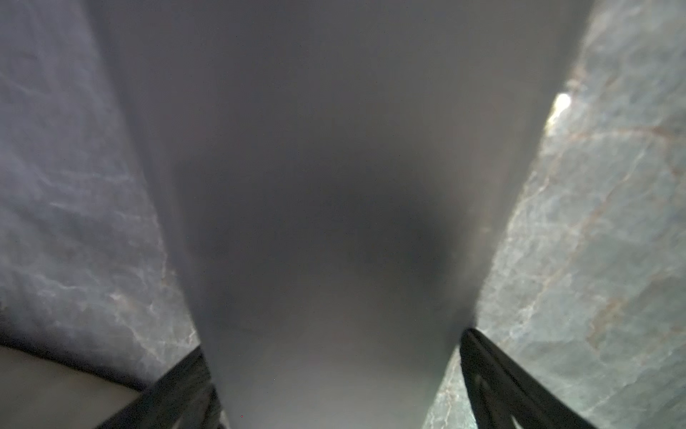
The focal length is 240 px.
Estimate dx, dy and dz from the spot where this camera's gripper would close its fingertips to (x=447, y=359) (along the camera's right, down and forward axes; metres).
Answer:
(0.043, 0.009, 0.006)

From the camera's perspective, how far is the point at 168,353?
0.380ft

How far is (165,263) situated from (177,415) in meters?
0.05

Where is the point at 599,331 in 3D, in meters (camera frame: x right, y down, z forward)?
(0.095, 0.042, 0.089)

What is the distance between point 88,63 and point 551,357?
17.8 cm

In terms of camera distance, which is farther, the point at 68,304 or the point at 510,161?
the point at 68,304

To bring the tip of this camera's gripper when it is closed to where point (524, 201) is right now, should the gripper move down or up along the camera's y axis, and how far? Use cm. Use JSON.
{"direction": "up", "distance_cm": 5.3}

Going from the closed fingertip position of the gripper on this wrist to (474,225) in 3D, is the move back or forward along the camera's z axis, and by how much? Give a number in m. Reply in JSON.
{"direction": "back", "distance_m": 0.022}

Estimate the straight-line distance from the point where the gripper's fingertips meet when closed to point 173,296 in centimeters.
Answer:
7.2

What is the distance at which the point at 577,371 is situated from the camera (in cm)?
10.0

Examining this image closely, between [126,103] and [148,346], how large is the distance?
10.7 centimetres

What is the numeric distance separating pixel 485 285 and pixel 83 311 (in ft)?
0.55

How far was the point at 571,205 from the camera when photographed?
6.8 cm

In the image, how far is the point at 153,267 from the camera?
0.09 m

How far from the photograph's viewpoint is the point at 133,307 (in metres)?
0.10

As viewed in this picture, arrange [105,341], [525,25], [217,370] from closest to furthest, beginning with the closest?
[525,25] < [217,370] < [105,341]

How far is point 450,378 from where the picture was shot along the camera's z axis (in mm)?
108

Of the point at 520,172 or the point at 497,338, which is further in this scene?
the point at 497,338

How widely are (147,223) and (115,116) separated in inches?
1.29

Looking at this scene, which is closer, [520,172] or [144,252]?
[520,172]

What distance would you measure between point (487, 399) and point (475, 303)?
29 millimetres

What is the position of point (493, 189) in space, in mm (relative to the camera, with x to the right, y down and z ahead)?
(42, -5, 68)

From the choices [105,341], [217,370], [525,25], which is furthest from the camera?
[105,341]

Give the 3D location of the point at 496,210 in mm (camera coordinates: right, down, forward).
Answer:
(45, 0, 70)

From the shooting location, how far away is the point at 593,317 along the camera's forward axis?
0.09 metres

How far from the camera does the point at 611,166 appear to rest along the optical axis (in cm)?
6.3

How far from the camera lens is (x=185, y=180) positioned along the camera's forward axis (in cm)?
7.1
